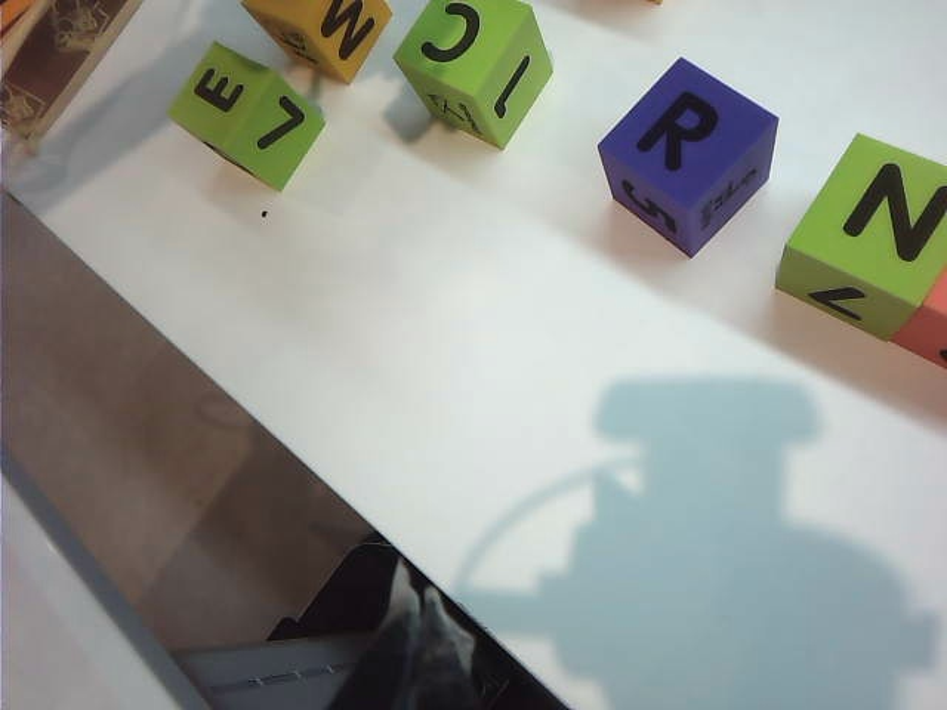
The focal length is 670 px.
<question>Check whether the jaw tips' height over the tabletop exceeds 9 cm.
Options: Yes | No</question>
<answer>Yes</answer>
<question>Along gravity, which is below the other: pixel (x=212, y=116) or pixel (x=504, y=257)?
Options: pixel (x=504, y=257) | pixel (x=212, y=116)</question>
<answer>pixel (x=504, y=257)</answer>
